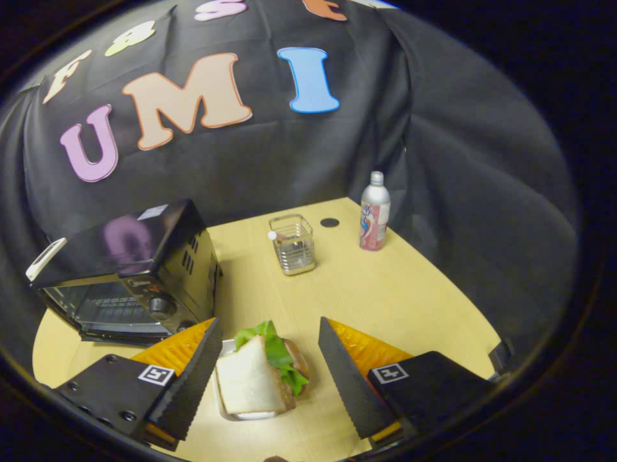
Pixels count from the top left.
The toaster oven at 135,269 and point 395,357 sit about 236 millimetres from each other.
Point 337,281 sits 387 millimetres from the camera.
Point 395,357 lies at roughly 80 millimetres from the camera.
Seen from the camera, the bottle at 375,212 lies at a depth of 389 millimetres.
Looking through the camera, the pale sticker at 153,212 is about 298 millimetres away.
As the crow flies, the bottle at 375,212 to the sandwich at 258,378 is 358 millimetres.
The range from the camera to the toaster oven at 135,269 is 159 millimetres.
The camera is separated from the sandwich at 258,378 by 137 millimetres.
